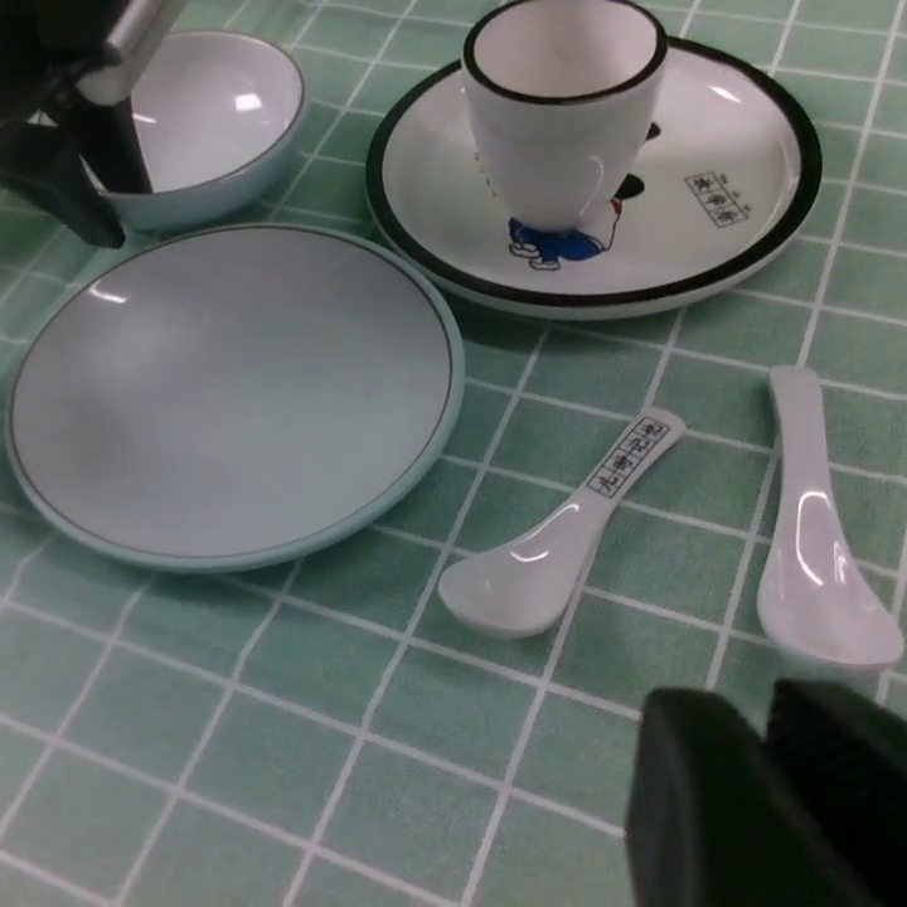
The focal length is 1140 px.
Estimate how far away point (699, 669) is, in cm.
36.9
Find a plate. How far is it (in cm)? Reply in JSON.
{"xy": [237, 388], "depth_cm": 46.4}
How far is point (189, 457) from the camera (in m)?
0.44
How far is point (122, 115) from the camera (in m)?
0.48
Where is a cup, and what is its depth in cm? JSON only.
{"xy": [562, 54], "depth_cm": 46.5}
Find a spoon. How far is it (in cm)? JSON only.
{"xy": [507, 590], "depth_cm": 37.7}
